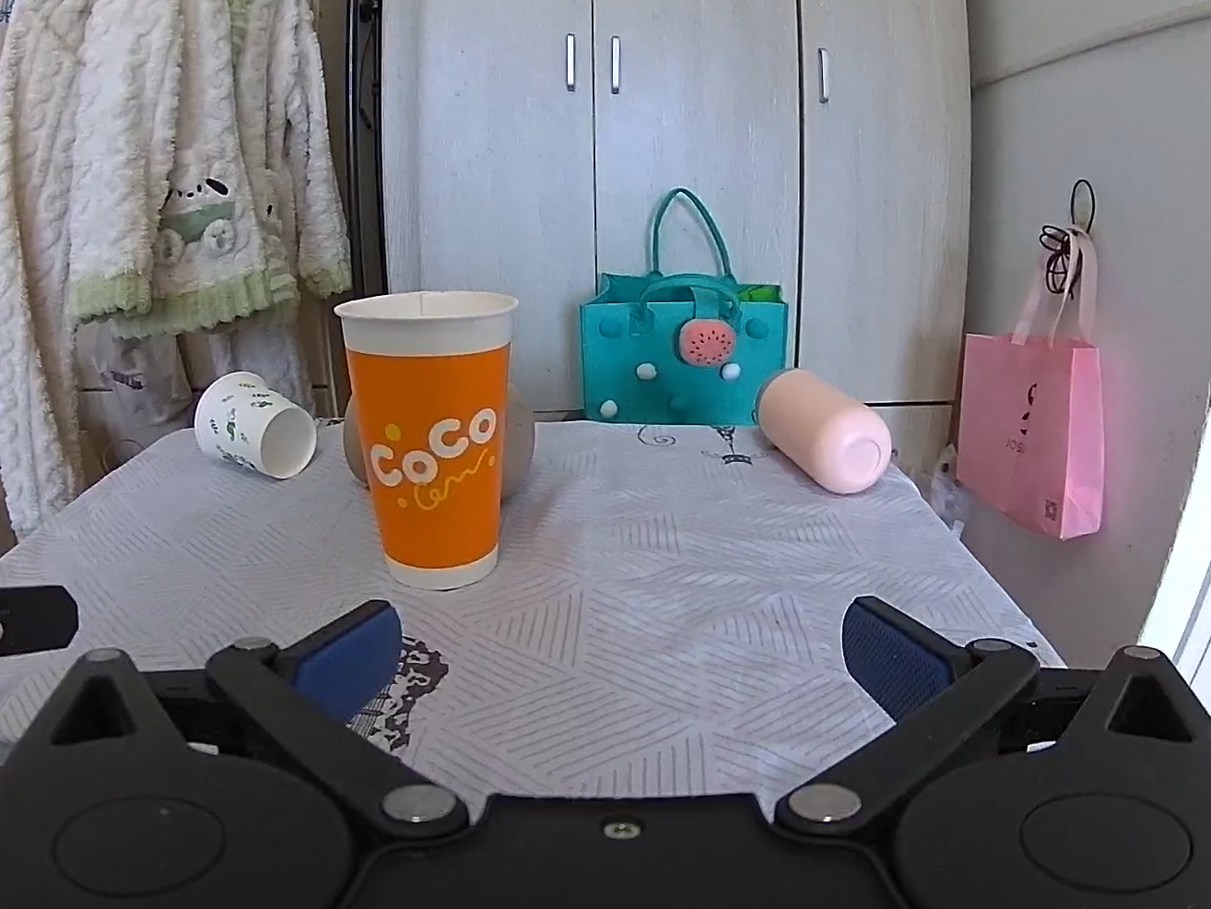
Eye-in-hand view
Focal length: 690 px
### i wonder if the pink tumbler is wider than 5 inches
no

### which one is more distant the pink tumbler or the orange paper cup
Of the pink tumbler and the orange paper cup, the more distant from the viewpoint is the pink tumbler.

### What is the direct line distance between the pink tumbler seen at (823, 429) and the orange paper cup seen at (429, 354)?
The Euclidean distance from the pink tumbler seen at (823, 429) to the orange paper cup seen at (429, 354) measures 10.0 inches.

